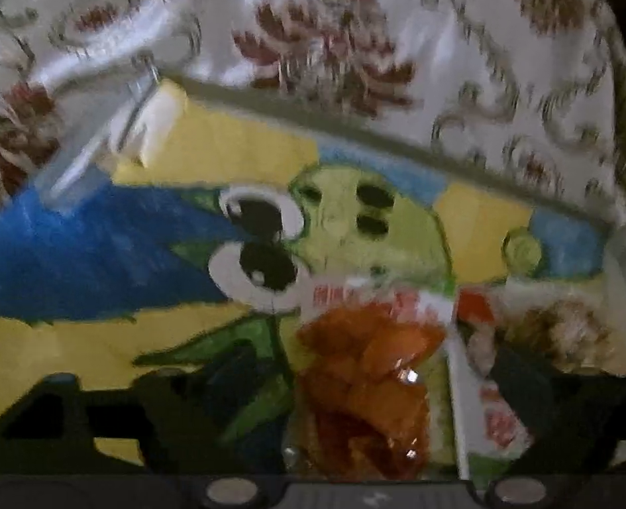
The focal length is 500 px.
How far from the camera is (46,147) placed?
240 millimetres

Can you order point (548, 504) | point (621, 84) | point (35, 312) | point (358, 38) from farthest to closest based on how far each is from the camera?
point (621, 84) → point (358, 38) → point (35, 312) → point (548, 504)

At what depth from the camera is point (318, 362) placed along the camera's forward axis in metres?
0.20

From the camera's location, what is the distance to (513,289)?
0.946 ft

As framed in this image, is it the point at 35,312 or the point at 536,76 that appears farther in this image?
the point at 536,76

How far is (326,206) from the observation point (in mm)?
294

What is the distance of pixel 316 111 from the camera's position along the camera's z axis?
0.31 meters

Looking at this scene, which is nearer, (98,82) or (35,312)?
(35,312)

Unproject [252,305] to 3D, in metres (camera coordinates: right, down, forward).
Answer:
(-0.030, 0.025, 0.238)

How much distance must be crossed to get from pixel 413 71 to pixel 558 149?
15.6 cm

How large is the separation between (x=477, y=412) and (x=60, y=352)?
0.19 metres

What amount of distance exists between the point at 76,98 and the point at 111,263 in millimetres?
133

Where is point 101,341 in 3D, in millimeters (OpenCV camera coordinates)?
(-94, 39, 202)

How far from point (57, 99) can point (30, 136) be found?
50 millimetres

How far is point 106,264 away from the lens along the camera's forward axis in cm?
22.8

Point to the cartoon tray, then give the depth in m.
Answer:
(120,233), 0.242 m

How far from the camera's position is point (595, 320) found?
9.05 inches

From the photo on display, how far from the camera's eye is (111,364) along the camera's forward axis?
196 millimetres

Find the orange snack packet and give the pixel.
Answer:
[364,386]
